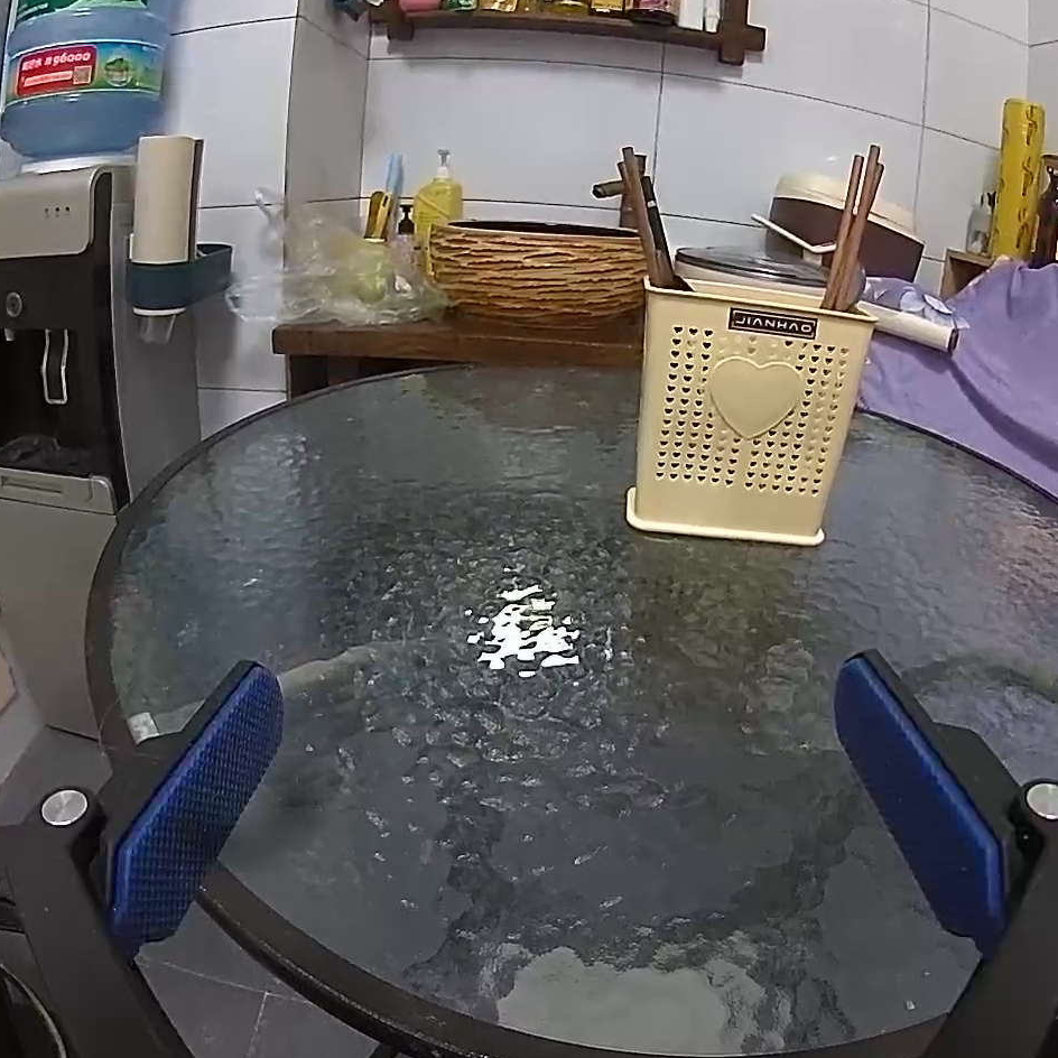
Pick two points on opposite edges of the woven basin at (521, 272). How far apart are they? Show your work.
Actual size ≈ 14.6 cm
Opposite edges: (534, 323), (537, 224)
Size in the image = √((537 - 534)² + (323 - 224)²) = 99 px
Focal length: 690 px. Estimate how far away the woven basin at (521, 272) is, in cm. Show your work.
Distance from the camera = focal length × actual size / size in the image = 690 × 14.6 / 99 = 101.8 cm
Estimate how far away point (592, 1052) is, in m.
0.138
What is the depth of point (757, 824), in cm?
22.8
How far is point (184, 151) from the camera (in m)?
0.705
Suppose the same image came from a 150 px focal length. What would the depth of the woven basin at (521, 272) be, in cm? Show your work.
Distance from the camera = focal length × actual size / size in the image = 150 × 14.6 / 99 = 22.1 cm
